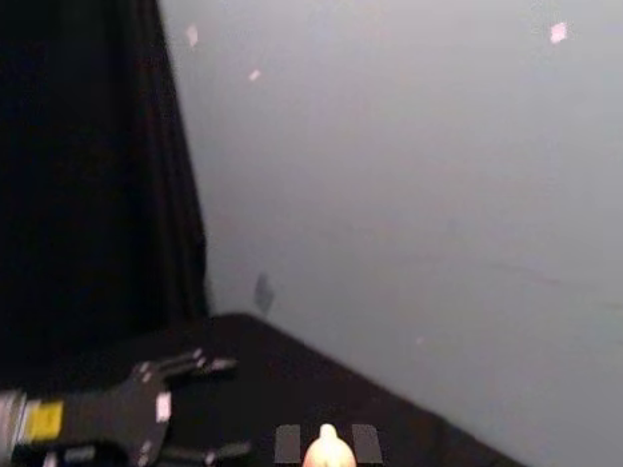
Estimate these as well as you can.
Prompt: How far from the yellow label at pixel (44,415) is the small white sticker at pixel (163,400)?
Response: 7.8 cm

Prompt: From this photo, how wide is the yellow label?
Response: 2.2 cm

Prompt: depth from camera for the small white sticker at pixel (163,400)
Response: 36.4 cm

Prompt: Let me know the depth of the yellow label.
Response: 34.9 cm

